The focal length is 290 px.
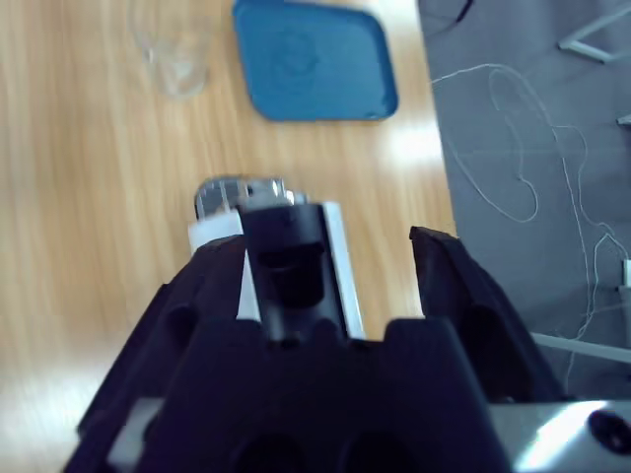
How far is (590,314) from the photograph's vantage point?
1928 mm

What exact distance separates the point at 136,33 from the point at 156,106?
0.290ft

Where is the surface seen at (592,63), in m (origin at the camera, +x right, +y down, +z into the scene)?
(2.095, -1.463, 2.188)

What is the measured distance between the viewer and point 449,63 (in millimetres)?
1569

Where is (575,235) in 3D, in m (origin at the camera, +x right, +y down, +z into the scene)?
(1.668, -0.105, 1.919)

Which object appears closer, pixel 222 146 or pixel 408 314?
pixel 222 146

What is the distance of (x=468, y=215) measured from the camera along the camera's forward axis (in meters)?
1.553

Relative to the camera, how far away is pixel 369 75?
453mm

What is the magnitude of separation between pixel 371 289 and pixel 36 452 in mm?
417

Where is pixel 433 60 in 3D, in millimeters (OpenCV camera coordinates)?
(574, -996, 1524)

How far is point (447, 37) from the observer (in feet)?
5.160

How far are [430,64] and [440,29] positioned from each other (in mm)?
241

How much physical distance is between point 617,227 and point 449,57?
1867 millimetres

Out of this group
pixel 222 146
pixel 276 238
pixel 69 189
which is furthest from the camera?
pixel 222 146

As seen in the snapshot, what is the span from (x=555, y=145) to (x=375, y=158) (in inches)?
83.45

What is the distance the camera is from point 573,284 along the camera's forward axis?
1.876 metres

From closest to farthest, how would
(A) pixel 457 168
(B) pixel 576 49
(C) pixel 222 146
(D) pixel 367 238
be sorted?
(C) pixel 222 146 < (D) pixel 367 238 < (A) pixel 457 168 < (B) pixel 576 49

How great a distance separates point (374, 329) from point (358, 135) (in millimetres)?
293

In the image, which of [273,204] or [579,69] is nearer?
[273,204]

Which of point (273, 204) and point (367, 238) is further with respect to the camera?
point (367, 238)

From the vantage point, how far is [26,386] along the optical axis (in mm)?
276

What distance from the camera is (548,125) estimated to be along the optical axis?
188.5cm

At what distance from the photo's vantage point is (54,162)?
29.6cm
